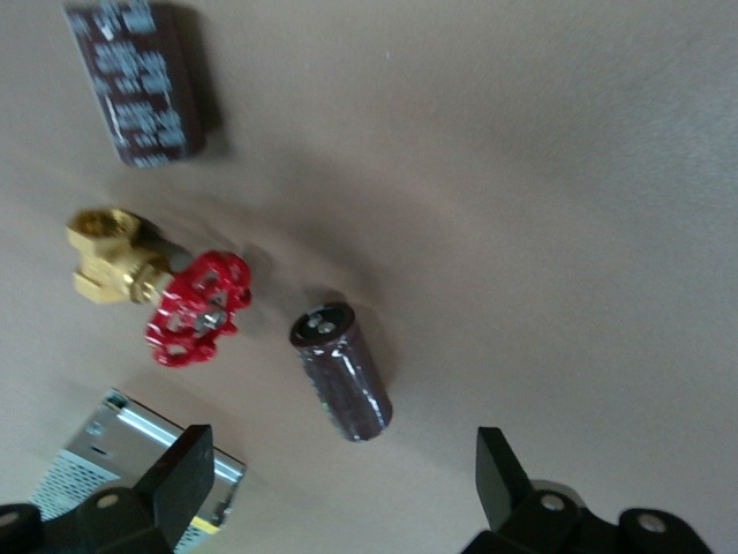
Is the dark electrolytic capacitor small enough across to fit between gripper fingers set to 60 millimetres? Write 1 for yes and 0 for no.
1

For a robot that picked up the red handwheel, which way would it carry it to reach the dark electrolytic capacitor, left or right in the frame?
Right.

